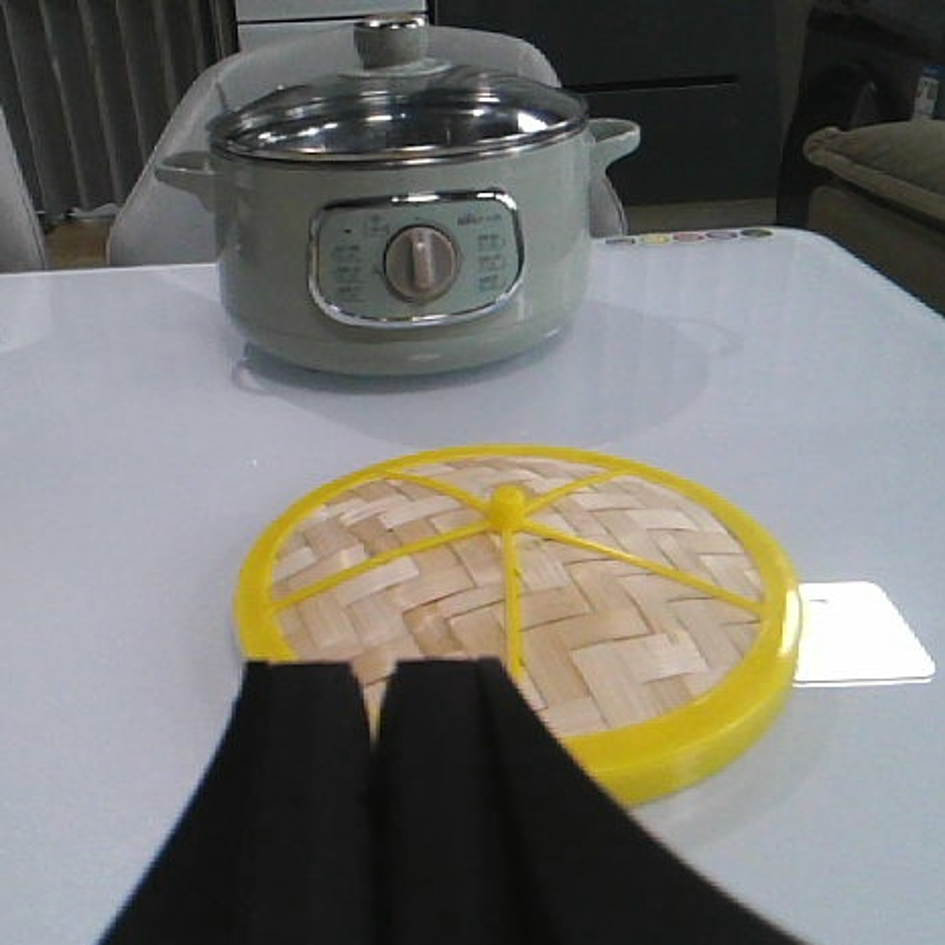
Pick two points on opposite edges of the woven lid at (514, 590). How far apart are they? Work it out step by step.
Actual size ≈ 21.6 cm
Endpoints: (289, 512), (788, 686)
Size in pixels = √((788 - 289)² + (686 - 512)²) = 528 px
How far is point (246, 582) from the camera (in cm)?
40.9
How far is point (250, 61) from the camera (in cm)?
100.5
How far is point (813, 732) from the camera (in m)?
0.34
